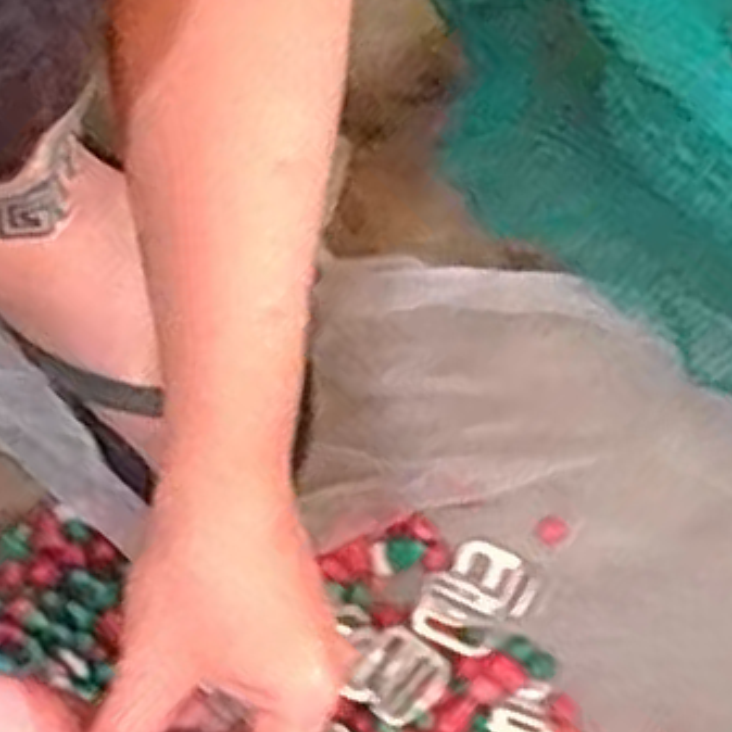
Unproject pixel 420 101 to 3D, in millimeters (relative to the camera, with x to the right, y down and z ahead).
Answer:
(24, -118, 630)

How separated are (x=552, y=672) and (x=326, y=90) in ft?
0.874

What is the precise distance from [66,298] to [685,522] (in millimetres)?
265

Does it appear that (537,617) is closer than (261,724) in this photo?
No

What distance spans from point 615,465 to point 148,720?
0.235 meters

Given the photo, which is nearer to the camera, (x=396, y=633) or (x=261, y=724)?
(x=261, y=724)

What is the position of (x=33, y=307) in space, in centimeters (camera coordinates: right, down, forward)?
(-12.9, -2.3, 53.9)

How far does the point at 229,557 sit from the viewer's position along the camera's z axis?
41.3 cm

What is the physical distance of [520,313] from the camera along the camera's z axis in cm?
57.7

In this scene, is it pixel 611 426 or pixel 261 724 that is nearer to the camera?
pixel 261 724

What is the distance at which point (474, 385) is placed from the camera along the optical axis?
57.1 centimetres

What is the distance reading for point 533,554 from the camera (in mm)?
573

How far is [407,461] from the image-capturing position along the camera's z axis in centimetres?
56.8

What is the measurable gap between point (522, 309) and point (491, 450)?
6.0 cm

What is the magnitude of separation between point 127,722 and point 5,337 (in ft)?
0.627

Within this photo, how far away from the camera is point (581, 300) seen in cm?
57.1

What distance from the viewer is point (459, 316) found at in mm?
579

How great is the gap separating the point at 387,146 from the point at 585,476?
175 mm

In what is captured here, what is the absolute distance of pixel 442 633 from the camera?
1.809ft

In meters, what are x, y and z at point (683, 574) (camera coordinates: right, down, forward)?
(0.130, 0.086, 0.564)

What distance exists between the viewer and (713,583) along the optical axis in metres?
0.563
